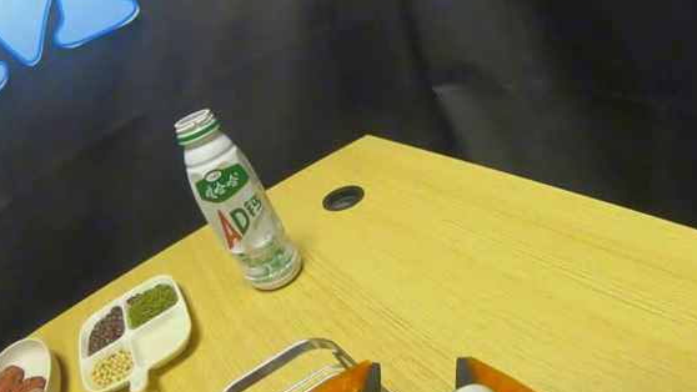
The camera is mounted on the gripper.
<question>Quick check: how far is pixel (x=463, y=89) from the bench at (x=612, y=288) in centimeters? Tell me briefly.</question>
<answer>From pixel (x=463, y=89) to the bench at (x=612, y=288) it is 60.3 centimetres.</answer>
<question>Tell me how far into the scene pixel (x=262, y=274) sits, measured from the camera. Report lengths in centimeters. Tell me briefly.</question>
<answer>The camera sees pixel (x=262, y=274) at a depth of 38.6 centimetres.</answer>
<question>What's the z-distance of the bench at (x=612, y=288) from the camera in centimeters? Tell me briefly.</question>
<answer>The bench at (x=612, y=288) lies at roughly 26.4 centimetres from the camera.</answer>
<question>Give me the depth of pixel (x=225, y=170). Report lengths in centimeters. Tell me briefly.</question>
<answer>The camera sees pixel (x=225, y=170) at a depth of 33.4 centimetres.</answer>
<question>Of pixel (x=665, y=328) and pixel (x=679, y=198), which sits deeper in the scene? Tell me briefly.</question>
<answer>When pixel (x=665, y=328) and pixel (x=679, y=198) are compared by camera distance, the farther is pixel (x=679, y=198).</answer>
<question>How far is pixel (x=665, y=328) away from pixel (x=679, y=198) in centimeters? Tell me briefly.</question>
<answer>The straight-line distance between pixel (x=665, y=328) and pixel (x=679, y=198) is 47.0 centimetres.</answer>
